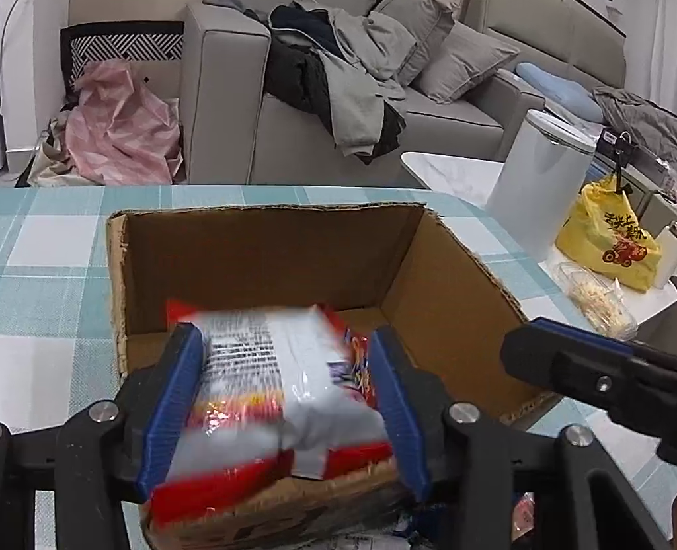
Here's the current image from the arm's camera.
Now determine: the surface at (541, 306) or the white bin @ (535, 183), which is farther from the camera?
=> the white bin @ (535, 183)
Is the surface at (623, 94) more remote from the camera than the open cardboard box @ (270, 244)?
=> yes
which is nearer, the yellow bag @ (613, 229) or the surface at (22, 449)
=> the surface at (22, 449)
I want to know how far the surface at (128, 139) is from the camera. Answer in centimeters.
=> 117.7 cm
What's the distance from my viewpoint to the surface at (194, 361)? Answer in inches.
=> 4.3 in
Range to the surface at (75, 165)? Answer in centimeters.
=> 102.5 cm
